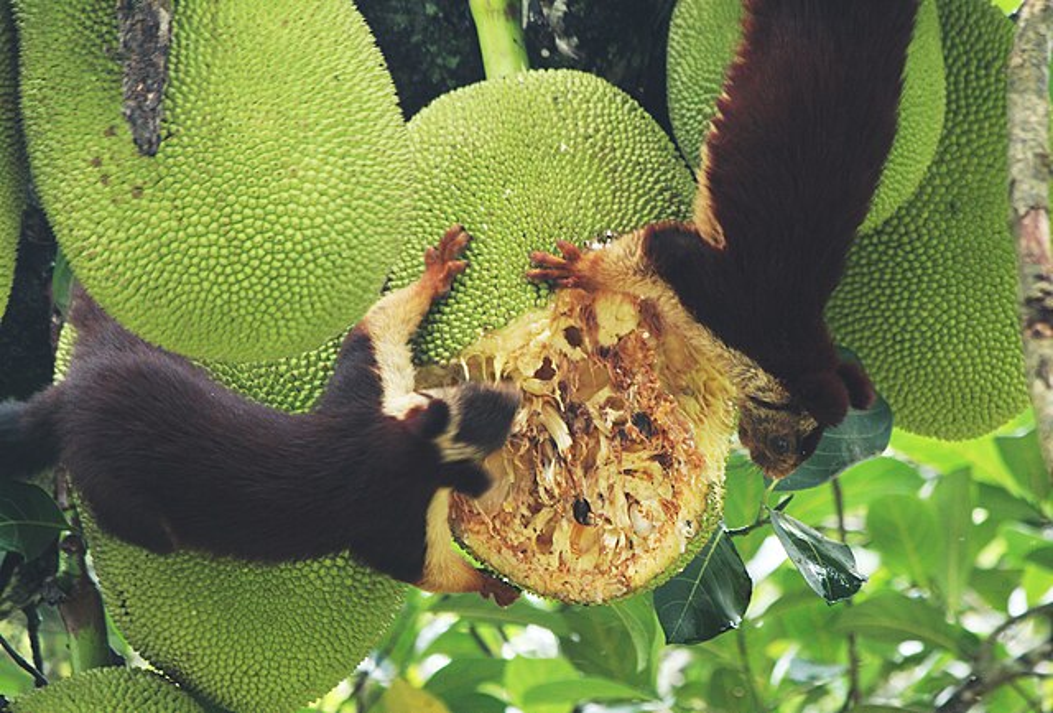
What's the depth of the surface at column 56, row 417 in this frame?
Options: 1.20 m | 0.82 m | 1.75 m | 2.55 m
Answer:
1.75 m
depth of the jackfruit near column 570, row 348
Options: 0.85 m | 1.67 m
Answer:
1.67 m
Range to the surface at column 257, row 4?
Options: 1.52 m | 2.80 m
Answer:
1.52 m
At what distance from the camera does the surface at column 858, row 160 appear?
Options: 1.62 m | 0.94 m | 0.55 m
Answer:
1.62 m
